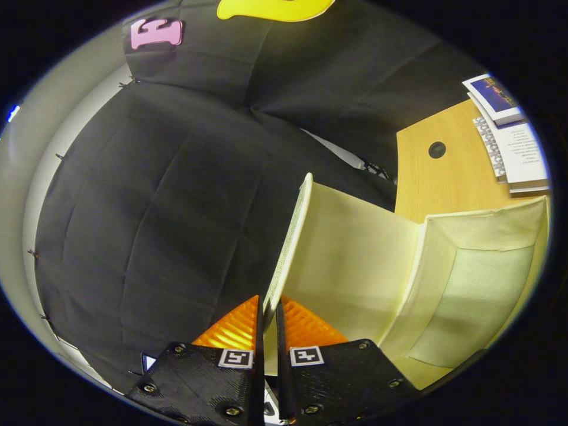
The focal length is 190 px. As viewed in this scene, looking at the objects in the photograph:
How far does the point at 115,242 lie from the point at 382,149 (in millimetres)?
1113

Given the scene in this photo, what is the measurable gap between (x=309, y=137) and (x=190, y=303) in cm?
88.6

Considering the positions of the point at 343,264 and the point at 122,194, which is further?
the point at 122,194

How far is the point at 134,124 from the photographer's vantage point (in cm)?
56.7

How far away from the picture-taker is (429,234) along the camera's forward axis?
18.9cm

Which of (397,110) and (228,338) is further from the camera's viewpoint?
(397,110)

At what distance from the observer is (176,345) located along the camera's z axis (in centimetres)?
5.6

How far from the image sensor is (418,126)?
0.43m

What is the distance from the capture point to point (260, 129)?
0.72 m

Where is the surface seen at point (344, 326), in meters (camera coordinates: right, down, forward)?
(0.067, 0.137, 0.165)

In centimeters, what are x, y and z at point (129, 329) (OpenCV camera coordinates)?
(-61.2, 53.8, 44.6)

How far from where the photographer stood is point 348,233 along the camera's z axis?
0.595ft

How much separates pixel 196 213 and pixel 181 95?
0.64 metres

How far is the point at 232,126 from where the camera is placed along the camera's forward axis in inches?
27.44

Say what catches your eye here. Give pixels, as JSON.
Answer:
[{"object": "storage box", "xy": [476, 284]}]

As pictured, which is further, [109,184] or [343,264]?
[109,184]

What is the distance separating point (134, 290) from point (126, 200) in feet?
1.27

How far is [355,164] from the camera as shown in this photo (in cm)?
83.2
